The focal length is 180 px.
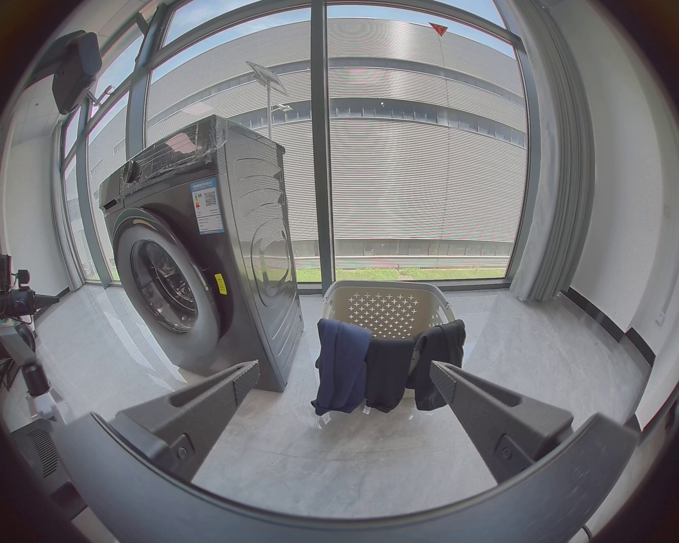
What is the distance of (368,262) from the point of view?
121.0 cm

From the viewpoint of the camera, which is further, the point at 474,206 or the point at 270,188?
the point at 474,206

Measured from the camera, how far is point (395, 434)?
443mm

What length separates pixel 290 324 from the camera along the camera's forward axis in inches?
27.54

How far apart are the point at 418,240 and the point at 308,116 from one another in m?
0.986

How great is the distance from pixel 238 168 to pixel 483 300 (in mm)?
1454

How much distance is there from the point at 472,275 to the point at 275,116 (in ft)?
5.572

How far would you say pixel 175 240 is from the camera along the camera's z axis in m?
0.294

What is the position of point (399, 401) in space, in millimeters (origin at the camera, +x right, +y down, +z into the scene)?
(186, 410, 494)

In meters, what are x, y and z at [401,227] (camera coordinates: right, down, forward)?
(0.386, -0.274, 1.103)

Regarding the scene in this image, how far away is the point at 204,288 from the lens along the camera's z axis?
0.342 m

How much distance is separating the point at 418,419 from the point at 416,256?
952mm

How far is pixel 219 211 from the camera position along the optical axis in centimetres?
30.9

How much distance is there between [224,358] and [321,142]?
3.231 feet

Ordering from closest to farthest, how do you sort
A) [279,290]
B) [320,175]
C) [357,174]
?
[279,290], [320,175], [357,174]

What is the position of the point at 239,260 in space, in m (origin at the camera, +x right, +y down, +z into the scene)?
(-0.218, -0.025, 0.370)

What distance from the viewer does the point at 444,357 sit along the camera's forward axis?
38.3 cm

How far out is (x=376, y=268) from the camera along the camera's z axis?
48.36 inches

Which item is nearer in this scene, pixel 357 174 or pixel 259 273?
pixel 259 273

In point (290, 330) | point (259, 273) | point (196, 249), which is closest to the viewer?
point (196, 249)

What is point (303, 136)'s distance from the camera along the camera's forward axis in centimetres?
85.5

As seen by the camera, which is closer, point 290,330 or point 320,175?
point 290,330

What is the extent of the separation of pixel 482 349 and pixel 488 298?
1.789 ft
